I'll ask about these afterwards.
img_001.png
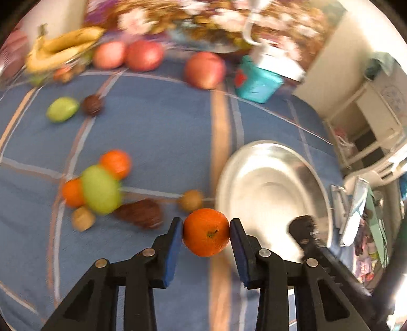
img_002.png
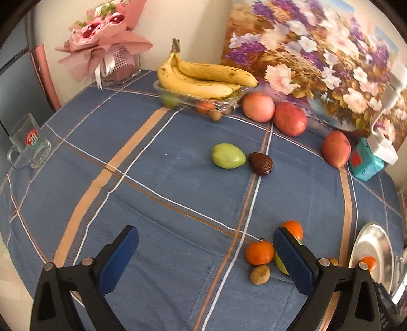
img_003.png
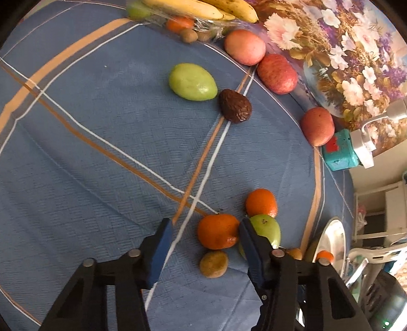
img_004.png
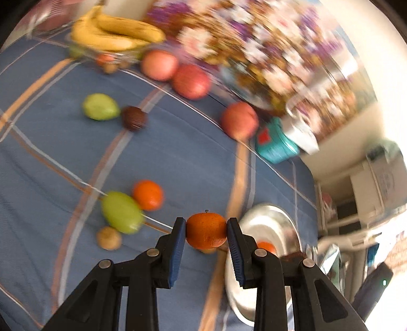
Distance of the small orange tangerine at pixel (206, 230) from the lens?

approx. 10.3 cm

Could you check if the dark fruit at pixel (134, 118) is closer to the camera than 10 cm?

no

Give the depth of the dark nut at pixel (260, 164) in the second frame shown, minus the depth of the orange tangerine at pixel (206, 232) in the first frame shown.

13.1 cm

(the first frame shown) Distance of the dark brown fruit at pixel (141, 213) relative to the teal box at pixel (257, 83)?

approx. 30.7 cm

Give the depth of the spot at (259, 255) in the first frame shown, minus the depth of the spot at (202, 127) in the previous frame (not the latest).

-9.4 cm

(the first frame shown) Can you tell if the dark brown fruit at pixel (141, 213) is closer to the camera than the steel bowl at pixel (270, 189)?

yes

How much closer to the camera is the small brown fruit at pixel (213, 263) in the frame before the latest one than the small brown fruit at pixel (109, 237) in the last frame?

2.4 cm

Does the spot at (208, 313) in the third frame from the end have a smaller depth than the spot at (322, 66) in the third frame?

yes

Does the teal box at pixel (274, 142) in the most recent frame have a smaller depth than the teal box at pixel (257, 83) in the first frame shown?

no

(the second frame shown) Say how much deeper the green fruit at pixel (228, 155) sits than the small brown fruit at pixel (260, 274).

approx. 8.8 cm

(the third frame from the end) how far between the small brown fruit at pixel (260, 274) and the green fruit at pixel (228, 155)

approx. 16.9 cm

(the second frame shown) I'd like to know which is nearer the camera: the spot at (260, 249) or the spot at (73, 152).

the spot at (260, 249)

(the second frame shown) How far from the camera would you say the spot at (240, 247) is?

approx. 18.4 cm

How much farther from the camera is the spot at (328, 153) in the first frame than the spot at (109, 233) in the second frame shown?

19.3 cm

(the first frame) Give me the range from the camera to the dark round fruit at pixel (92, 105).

approx. 18.7 cm

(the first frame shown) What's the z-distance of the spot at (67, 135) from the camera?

approx. 17.4 cm

